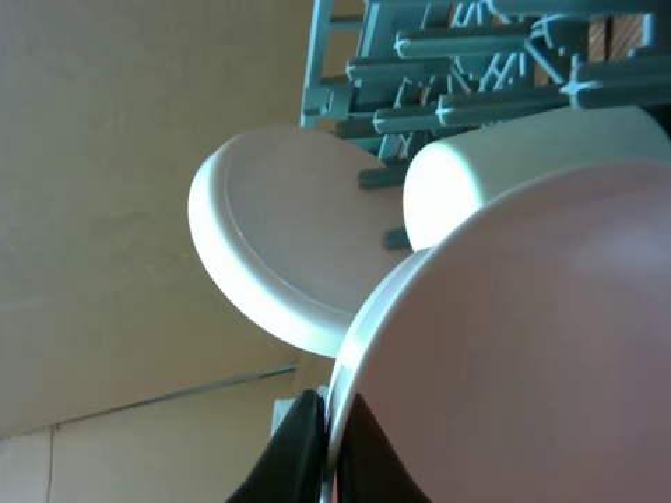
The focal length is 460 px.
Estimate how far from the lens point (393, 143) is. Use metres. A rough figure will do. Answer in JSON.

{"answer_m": 0.37}

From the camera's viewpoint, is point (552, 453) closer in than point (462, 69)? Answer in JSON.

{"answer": true}

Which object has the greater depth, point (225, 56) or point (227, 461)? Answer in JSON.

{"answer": "point (227, 461)"}

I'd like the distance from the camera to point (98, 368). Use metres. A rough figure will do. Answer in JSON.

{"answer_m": 0.91}

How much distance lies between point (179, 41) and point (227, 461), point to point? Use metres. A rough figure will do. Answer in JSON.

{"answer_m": 1.14}

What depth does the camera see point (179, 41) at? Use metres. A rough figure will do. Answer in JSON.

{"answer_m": 0.40}

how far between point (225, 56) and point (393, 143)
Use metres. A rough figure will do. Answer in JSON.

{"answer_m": 0.19}

